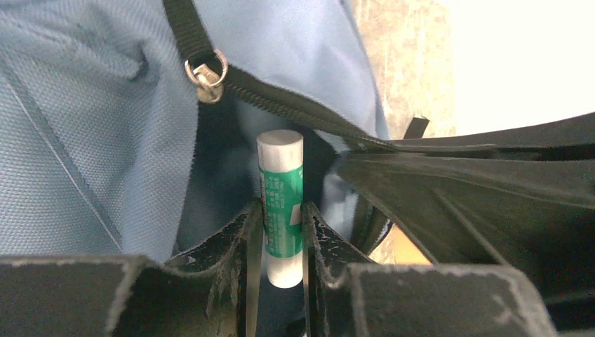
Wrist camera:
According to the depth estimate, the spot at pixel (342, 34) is 0.173 meters from the camera.
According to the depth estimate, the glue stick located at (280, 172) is 0.122 meters from the camera.
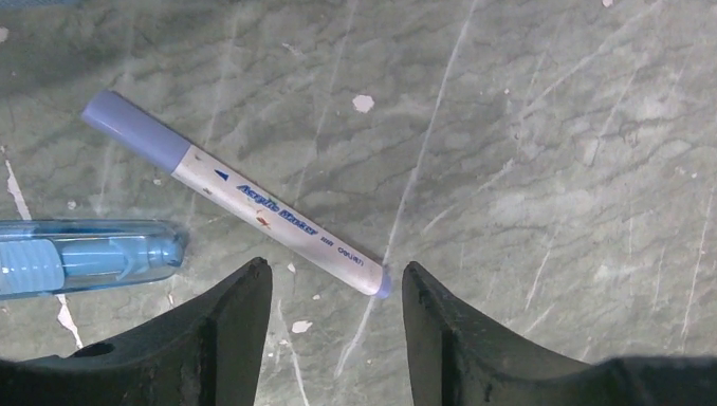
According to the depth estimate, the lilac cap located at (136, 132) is 0.142 meters from the camera.
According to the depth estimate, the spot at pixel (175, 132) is 0.149 meters from the camera.
